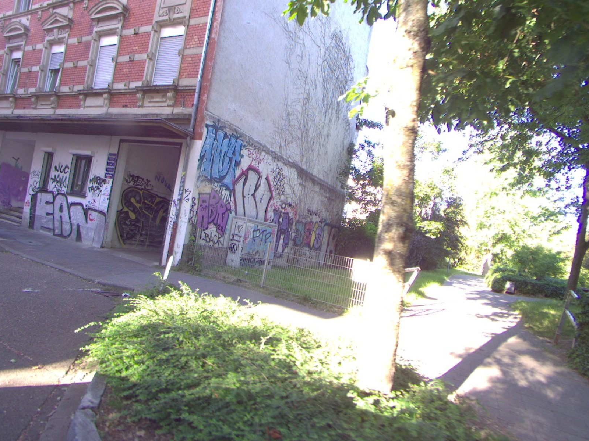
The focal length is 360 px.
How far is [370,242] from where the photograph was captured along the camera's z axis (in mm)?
20874

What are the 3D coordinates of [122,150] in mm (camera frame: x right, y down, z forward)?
(-5344, -2077, 11146)

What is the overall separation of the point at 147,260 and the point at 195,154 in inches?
128

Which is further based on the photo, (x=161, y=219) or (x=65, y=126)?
(x=161, y=219)

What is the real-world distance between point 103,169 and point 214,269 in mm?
5086

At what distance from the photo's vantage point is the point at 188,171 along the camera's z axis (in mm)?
9735

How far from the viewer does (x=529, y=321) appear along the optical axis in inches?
441

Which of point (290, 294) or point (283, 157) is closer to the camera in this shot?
point (290, 294)

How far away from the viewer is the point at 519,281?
21.8 meters

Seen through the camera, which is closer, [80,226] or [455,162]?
[455,162]

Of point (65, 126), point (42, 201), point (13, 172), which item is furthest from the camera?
point (13, 172)

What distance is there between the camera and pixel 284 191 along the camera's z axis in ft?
45.7

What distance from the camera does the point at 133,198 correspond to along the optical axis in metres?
11.7

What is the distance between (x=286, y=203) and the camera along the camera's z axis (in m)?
14.3

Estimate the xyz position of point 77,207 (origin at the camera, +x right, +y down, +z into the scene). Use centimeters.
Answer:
(-708, -40, 1160)

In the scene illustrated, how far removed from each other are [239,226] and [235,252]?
2.60 ft

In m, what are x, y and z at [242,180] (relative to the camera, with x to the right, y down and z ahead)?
(-1.64, -1.21, 11.45)

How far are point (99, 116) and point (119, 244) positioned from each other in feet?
12.9

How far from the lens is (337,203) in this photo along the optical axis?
1904cm

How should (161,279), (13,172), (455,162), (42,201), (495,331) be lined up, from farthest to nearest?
(13,172) > (42,201) > (455,162) > (495,331) > (161,279)

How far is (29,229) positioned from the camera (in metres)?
12.8

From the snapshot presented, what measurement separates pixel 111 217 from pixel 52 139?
14.0 ft

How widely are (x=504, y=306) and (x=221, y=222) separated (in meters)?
12.2
